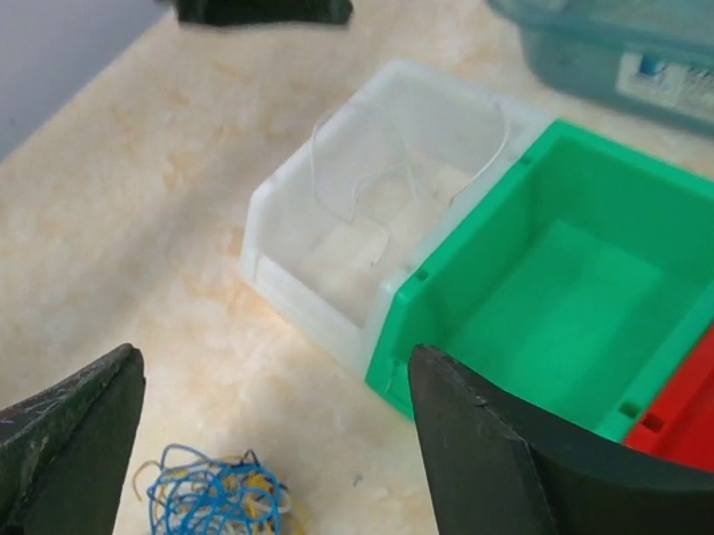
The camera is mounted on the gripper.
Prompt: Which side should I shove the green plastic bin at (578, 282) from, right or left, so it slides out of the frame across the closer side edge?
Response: left

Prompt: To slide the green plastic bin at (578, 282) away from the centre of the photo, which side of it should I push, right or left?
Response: left

